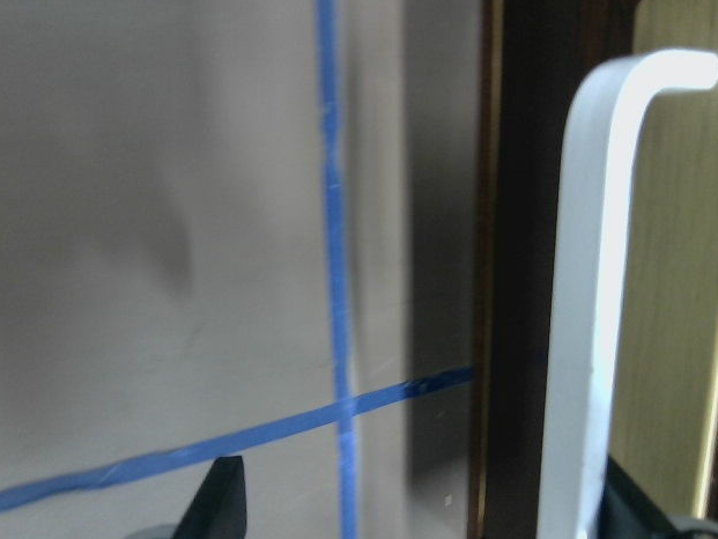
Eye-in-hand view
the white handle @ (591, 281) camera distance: 5 in
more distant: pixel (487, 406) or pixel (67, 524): pixel (487, 406)
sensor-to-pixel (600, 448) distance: 5 in
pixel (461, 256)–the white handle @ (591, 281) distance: 7 in
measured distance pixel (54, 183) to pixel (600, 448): 8 in
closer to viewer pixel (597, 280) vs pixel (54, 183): pixel (597, 280)
